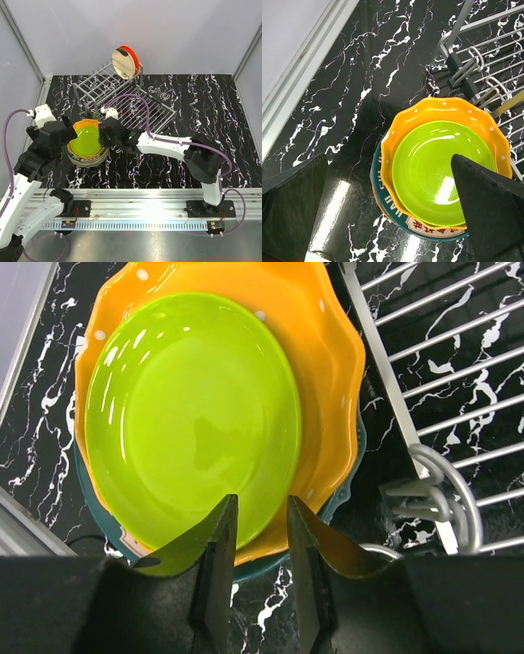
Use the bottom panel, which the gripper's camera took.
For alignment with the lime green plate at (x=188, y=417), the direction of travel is left.
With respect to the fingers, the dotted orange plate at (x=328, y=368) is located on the right.
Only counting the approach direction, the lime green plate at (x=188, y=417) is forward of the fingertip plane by 64mm.
